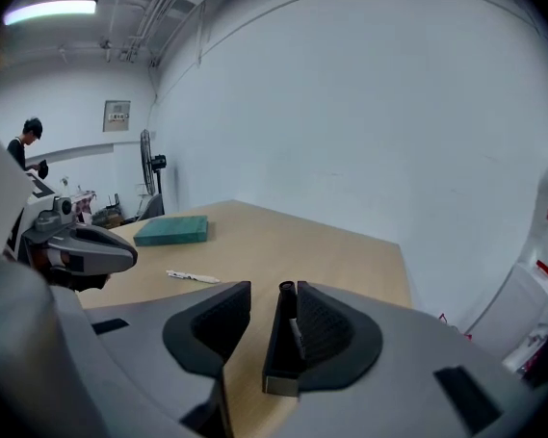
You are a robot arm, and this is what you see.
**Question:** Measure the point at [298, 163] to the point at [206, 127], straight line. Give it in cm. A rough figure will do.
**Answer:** I get 88 cm.

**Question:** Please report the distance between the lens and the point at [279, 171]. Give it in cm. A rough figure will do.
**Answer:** Depth: 73 cm.

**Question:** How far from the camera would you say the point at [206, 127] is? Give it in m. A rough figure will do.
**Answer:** 0.99 m from the camera.

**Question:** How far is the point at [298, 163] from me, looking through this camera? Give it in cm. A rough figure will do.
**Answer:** Roughly 66 cm from the viewpoint.

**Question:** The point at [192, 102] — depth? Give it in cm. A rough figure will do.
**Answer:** The depth is 104 cm.

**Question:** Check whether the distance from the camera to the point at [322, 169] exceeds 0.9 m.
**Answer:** Nope.

